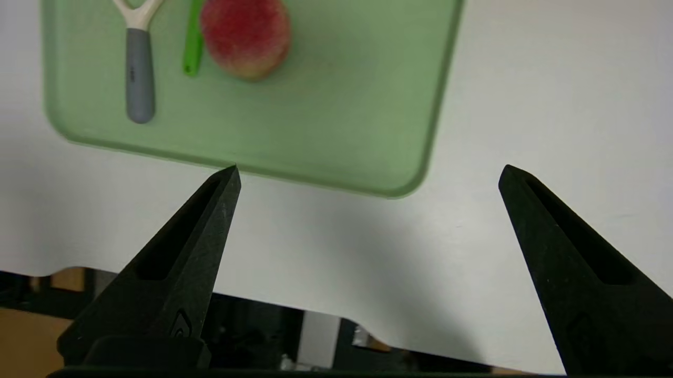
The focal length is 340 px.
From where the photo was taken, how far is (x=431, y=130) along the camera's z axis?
332mm

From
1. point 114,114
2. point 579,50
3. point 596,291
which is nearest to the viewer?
point 596,291

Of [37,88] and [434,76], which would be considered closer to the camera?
[434,76]

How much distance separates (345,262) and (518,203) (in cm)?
27.0

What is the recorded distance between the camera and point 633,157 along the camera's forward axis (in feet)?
1.071

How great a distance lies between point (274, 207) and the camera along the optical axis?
354 mm

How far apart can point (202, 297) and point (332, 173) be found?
26.3 cm

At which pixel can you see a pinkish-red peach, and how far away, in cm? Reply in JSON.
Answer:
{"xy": [244, 37], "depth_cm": 26.2}

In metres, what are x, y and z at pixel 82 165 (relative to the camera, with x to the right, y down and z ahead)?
(-0.271, -0.027, 0.357)

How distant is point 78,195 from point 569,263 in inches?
17.26

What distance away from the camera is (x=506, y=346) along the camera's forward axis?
36.7cm

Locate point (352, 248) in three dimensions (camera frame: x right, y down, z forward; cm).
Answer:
(1.3, 6.0, 35.7)

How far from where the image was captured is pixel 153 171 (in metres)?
0.354

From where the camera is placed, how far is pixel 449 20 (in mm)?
313

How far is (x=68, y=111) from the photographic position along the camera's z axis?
1.135ft

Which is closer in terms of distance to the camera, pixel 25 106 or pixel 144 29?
pixel 144 29

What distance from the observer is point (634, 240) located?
340 millimetres

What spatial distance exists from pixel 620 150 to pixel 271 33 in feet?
1.121
